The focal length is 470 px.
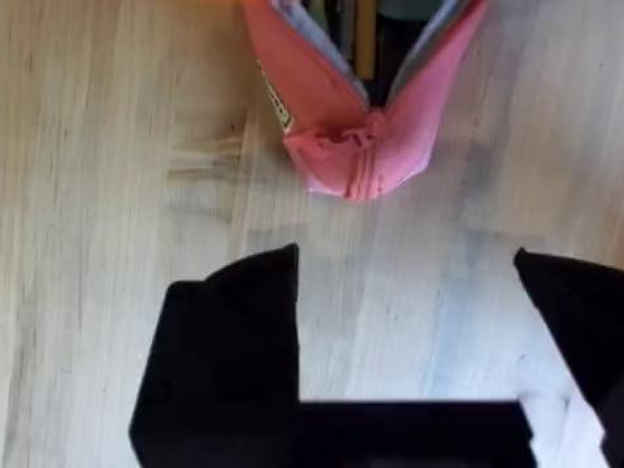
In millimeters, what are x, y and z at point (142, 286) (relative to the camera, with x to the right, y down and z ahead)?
(-113, 35, 313)

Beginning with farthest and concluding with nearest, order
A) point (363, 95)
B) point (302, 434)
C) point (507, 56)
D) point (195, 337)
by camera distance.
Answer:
point (507, 56) → point (363, 95) → point (195, 337) → point (302, 434)

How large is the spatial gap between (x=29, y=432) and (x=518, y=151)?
0.377m

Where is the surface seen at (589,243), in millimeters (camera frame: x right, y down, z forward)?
(168, 6, 291)

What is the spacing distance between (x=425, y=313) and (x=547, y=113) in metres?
0.141

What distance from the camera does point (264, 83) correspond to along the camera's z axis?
297 mm

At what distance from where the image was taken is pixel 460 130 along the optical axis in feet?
0.954

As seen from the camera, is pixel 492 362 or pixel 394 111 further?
pixel 492 362

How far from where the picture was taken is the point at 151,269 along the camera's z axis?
1.022 ft

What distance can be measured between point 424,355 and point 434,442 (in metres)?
0.207

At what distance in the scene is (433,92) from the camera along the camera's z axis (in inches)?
8.64

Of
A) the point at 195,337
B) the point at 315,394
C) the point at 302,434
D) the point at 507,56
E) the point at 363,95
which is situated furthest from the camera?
the point at 315,394

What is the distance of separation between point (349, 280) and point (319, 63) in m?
0.143

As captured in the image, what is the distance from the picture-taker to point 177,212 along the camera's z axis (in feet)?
1.008

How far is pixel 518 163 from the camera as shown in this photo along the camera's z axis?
0.290m

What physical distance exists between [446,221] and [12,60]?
30.0 centimetres

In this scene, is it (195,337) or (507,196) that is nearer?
(195,337)

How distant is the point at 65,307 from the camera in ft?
1.044

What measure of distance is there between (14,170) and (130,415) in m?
0.183

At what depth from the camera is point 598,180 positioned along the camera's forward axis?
0.943 feet

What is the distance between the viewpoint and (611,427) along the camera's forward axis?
0.157 metres

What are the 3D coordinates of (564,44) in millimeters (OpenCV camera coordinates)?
(148, -111, 283)
